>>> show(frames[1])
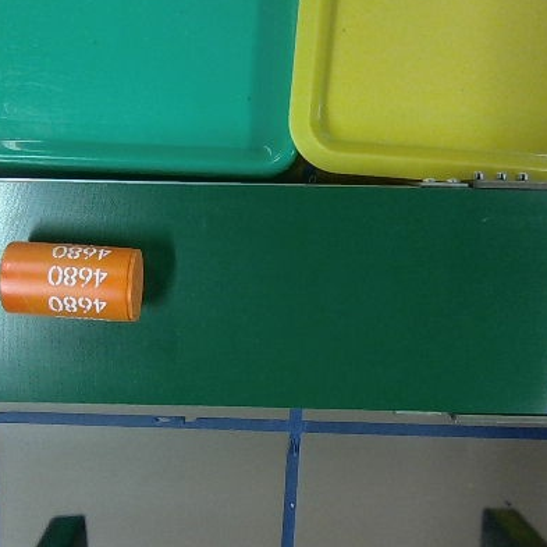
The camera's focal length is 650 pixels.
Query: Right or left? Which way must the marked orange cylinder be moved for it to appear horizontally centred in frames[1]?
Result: Right
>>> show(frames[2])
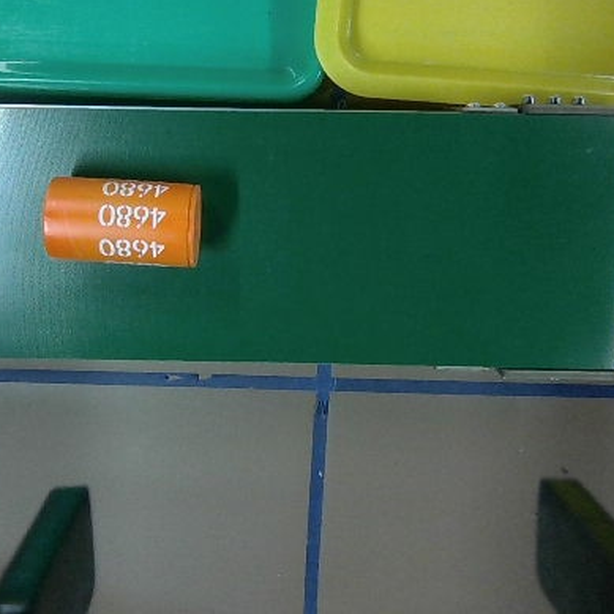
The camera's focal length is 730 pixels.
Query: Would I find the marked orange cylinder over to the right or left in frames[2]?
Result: Left
